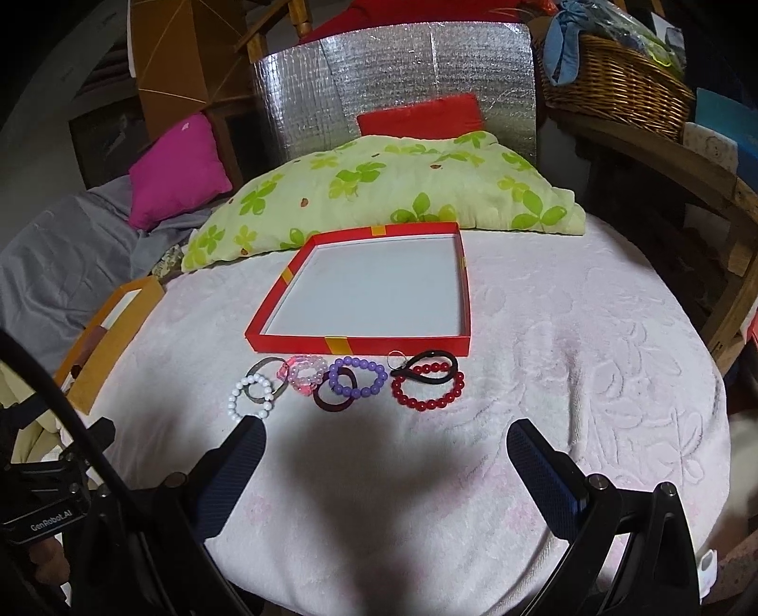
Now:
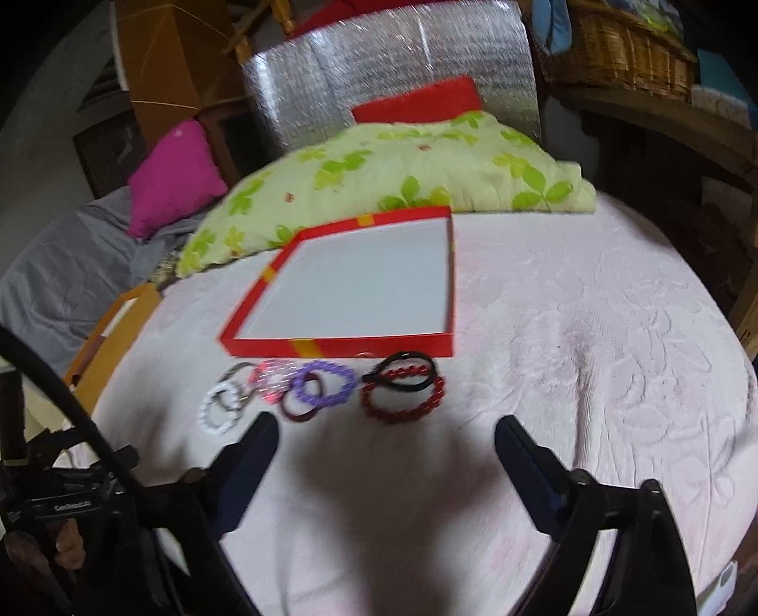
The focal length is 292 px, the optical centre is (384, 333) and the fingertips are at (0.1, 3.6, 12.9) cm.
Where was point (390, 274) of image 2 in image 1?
[406, 282]
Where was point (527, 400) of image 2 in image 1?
[529, 392]
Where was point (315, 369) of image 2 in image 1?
[346, 364]
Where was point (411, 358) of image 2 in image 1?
[436, 357]
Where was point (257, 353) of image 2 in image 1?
[285, 349]
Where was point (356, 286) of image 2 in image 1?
[376, 291]
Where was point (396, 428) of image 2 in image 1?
[425, 414]
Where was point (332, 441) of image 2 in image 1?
[367, 428]
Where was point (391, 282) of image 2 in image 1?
[408, 290]
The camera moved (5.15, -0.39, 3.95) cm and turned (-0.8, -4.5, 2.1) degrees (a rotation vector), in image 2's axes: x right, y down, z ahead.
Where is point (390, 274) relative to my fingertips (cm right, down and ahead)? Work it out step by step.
Same point in image 1: (406, 282)
Lens distortion: small
Without the rotation = (406, 282) rotated by (0.8, 4.5, -2.1) degrees = (427, 276)
Parallax in x = 427 - 390 = 37 px
Pixels from centre = 427 - 384 = 43 px
Depth = (focal length * move right - pixels from centre * move ahead) / parallax = (292 * 5.15 - 43 * 3.95) / 37 = (1503.8 - 169.85) / 37 = 1333.95 / 37 = 36.1 cm
Right of the camera ≈ 0.7 cm
Down from the camera ≈ -7.4 cm
Offset = (right, down, depth) - fingertips = (0.7, -7.4, 36.1) - (0.1, 3.6, 12.9) = (0.6, -11.0, 23.2) cm
If I closed now, would that point be between the fingertips? no
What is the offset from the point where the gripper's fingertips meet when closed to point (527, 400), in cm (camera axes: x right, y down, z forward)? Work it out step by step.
Same point in image 1: (529, 392)
Lens distortion: too large to triangulate
Depth by eye ≈ 20.9 cm
Right of the camera ≈ 11.4 cm
Down from the camera ≈ 5.3 cm
Offset = (right, down, depth) - fingertips = (11.4, 5.3, 20.9) - (0.1, 3.6, 12.9) = (11.3, 1.7, 8.0) cm
If I closed now, would that point be between the fingertips? no
